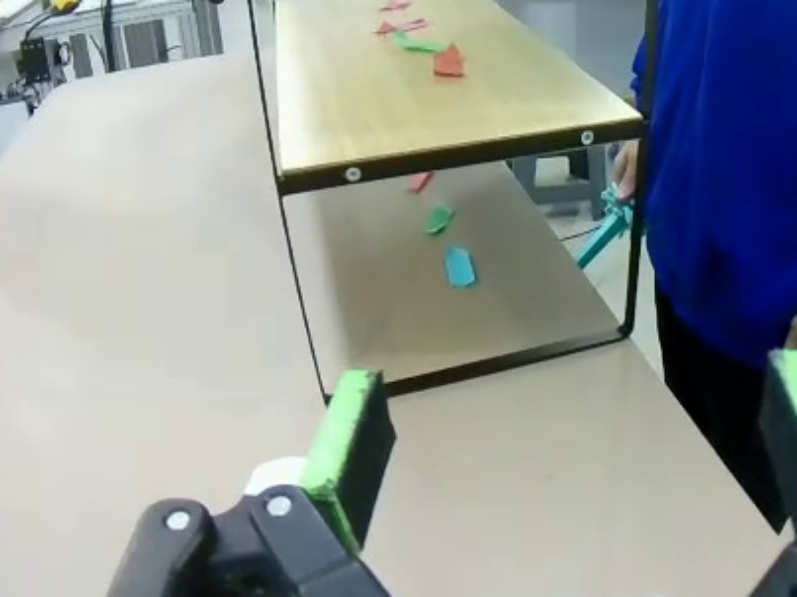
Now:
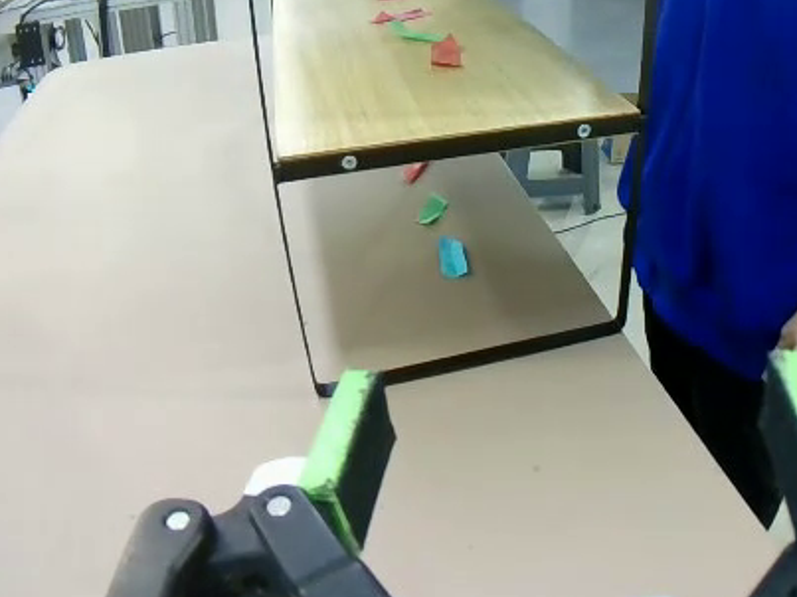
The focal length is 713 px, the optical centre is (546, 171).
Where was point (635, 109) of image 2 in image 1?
[638, 114]
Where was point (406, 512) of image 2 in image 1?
[417, 522]
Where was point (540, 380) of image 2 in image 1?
[549, 387]
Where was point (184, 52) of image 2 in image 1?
[189, 66]
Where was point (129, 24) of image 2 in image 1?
[134, 39]
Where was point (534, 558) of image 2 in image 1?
[546, 565]
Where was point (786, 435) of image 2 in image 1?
on the gripper
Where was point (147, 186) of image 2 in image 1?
[153, 200]
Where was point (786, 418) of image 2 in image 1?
on the gripper
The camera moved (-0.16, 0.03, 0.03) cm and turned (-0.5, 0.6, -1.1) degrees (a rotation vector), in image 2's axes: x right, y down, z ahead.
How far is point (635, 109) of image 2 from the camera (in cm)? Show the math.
Same point in image 1: (638, 114)
Lens distortion: small
Without the rotation = (638, 114) rotated by (0.5, -0.6, 1.1) degrees = (632, 110)
Parallax in x = 632 - 635 = -3 px, too small to triangulate
Estimated depth ≈ 40.3 cm
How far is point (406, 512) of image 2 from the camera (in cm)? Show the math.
Same point in image 1: (417, 522)
Lens distortion: too large to triangulate
Estimated depth ≈ 34.0 cm
